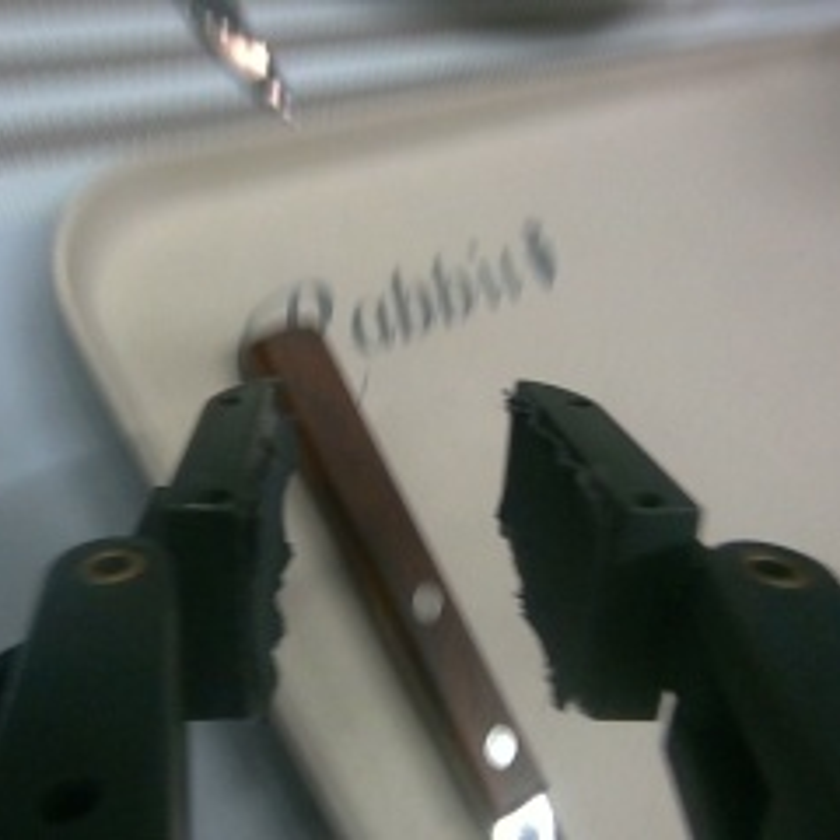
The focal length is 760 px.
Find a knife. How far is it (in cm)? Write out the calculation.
Position in the image: (344, 467)
Endpoints: (370, 606), (438, 570)
Apparent span = √((438 - 370)² + (606 - 570)²) = 77 px
Actual span ≈ 1.4 cm
Distance from the camera = focal length × actual span / apparent span = 760 × 1.4 / 77 = 13.8 cm
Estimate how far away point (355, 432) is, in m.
0.144
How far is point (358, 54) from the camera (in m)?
0.220
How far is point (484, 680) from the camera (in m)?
0.137
